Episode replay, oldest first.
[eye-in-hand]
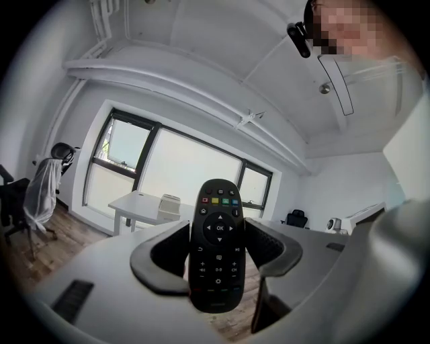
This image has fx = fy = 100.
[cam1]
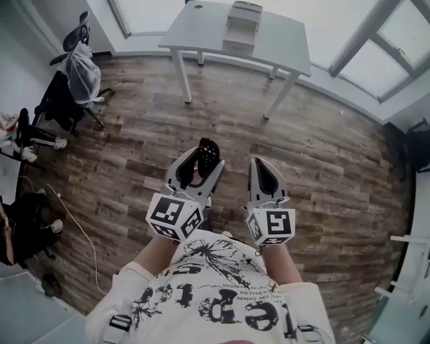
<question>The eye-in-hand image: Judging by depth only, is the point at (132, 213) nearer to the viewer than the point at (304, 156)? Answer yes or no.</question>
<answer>yes</answer>
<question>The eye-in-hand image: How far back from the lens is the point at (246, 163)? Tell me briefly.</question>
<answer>The camera sees the point at (246, 163) at a depth of 6.5 ft.</answer>
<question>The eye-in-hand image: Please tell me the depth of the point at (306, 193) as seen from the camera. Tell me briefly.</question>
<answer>Measured from the camera, the point at (306, 193) is 7.1 ft away.</answer>
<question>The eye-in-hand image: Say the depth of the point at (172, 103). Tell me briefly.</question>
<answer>The camera is separated from the point at (172, 103) by 4.0 ft.</answer>
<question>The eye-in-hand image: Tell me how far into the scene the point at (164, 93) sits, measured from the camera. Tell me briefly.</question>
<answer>The distance between the lens and the point at (164, 93) is 3.2 ft.</answer>
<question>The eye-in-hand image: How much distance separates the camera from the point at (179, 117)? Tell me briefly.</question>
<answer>From the lens, the point at (179, 117) is about 4.1 ft away.</answer>
